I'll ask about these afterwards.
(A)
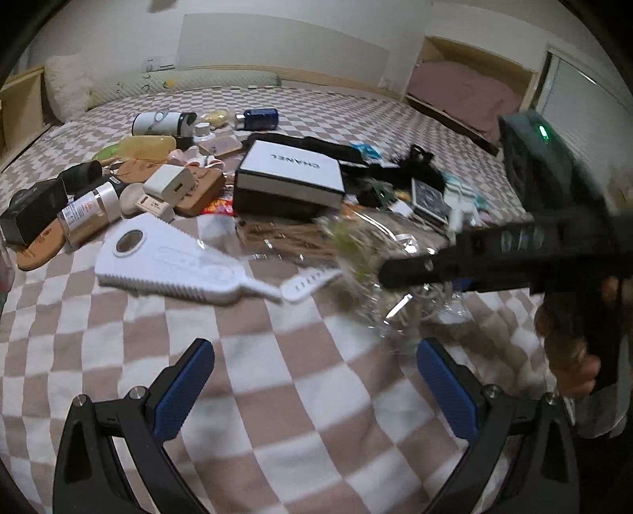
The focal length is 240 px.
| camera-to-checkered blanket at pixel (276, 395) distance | 136 millimeters |
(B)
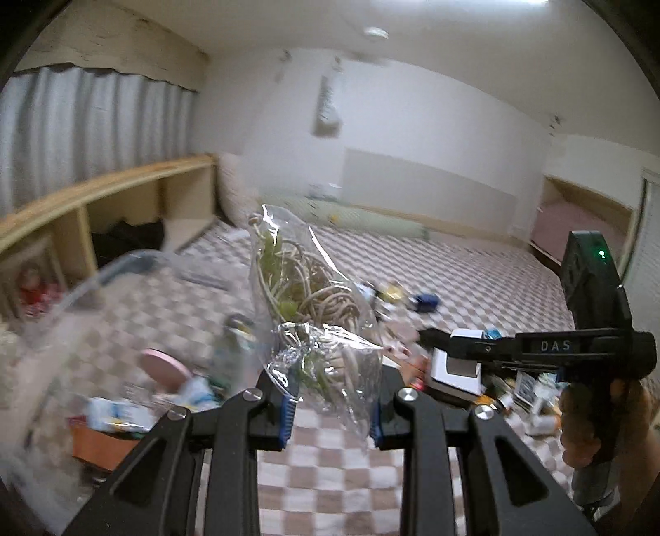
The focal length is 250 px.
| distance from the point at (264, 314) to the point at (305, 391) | 34 millimeters |
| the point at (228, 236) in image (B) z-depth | 921 millimeters |
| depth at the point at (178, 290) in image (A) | 167 millimeters |
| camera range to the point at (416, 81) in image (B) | 968 millimeters |
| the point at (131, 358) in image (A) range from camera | 125 millimeters |
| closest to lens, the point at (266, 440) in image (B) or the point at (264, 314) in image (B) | the point at (266, 440) in image (B) |
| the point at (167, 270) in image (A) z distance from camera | 170 millimeters |
